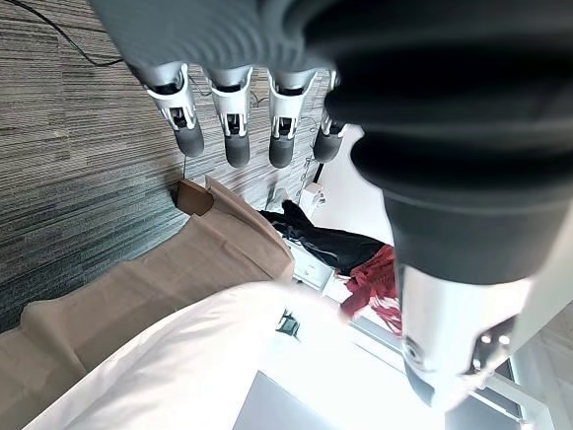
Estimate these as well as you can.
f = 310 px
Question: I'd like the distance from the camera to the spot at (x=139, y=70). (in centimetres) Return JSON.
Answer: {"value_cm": 10.5}

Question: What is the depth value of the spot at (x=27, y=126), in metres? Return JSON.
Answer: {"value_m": 0.583}

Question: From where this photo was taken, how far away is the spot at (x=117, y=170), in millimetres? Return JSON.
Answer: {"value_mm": 804}

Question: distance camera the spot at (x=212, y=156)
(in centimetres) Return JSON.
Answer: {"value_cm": 111.9}

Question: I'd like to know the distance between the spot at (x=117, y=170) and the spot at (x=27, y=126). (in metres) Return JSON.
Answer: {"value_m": 0.232}

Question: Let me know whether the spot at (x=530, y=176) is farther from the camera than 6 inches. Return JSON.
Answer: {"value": false}

